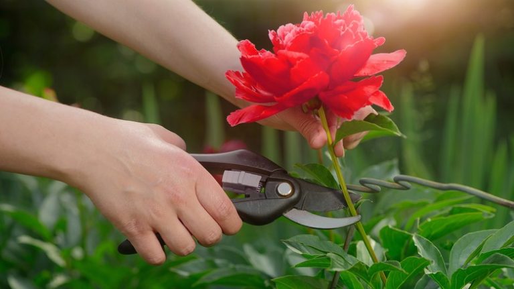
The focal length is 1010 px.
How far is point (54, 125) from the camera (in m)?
0.808
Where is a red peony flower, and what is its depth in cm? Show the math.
Location: (312, 68)
Opposite edges: (233, 84), (403, 50)
Apparent span = √((403 - 233)² + (84 - 50)²) = 173 px
True span ≈ 13.6 cm
Distance = focal length × true span / apparent span = 1010 × 13.6 / 173 = 79.4 cm
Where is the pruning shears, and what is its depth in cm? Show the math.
Location: (270, 194)
Opposite edges: (120, 244), (357, 200)
Apparent span = √((357 - 120)² + (244 - 200)²) = 241 px
True span ≈ 20.5 cm
Distance = focal length × true span / apparent span = 1010 × 20.5 / 241 = 85.9 cm
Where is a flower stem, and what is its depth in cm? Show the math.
Location: (346, 191)
Opposite edges: (318, 110), (383, 283)
Apparent span = √((383 - 318)² + (283 - 110)²) = 185 px
True span ≈ 14.9 cm
Distance = focal length × true span / apparent span = 1010 × 14.9 / 185 = 81.3 cm
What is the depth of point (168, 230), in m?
0.823
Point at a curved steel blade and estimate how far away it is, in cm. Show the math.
Location: (319, 220)
Opposite edges: (284, 216), (359, 220)
Apparent span = √((359 - 284)² + (220 - 216)²) = 75 px
True span ≈ 6.4 cm
Distance = focal length × true span / apparent span = 1010 × 6.4 / 75 = 86.2 cm
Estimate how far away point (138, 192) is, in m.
0.816
